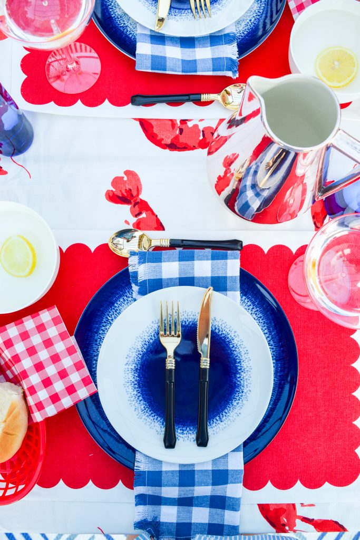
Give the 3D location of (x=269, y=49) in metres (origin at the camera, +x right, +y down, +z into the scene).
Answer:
(0.14, -0.36, 0.66)

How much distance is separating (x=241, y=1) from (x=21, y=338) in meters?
0.59

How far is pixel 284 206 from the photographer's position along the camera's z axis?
1.67 ft

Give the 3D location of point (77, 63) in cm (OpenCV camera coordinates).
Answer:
(-17, -33, 66)

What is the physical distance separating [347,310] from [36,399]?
0.45 m

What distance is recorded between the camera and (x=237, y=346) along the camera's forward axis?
562mm

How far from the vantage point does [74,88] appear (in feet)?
2.16

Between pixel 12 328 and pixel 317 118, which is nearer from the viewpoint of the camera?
pixel 317 118

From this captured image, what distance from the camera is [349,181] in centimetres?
46

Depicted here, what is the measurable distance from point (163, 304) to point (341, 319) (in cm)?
24

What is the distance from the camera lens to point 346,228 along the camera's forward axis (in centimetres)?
58

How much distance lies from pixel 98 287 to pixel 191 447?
26 cm

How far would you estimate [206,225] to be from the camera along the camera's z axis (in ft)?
2.10

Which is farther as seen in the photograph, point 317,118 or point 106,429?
point 106,429

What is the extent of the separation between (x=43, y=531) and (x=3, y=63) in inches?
28.3

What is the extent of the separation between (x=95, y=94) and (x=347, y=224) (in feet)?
1.43

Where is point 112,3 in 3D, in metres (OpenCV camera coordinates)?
(-0.11, -0.41, 0.64)

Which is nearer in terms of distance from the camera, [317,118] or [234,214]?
[317,118]

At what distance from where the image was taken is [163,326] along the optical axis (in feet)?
1.84

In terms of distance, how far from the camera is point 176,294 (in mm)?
565

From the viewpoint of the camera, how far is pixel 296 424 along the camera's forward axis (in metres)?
0.61
